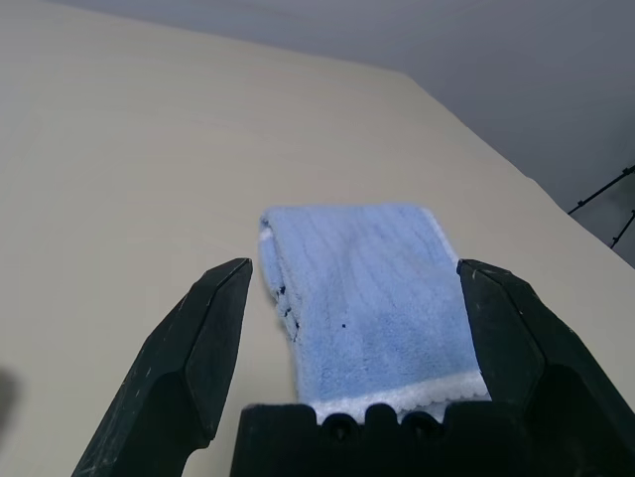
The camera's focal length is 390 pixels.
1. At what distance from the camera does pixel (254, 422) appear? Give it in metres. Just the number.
0.067
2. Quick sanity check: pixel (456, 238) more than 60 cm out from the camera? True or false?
false
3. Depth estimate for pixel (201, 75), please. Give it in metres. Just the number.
0.572
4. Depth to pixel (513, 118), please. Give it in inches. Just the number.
46.1
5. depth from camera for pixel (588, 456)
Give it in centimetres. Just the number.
6.8
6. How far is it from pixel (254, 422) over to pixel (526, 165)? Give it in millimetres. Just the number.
1467
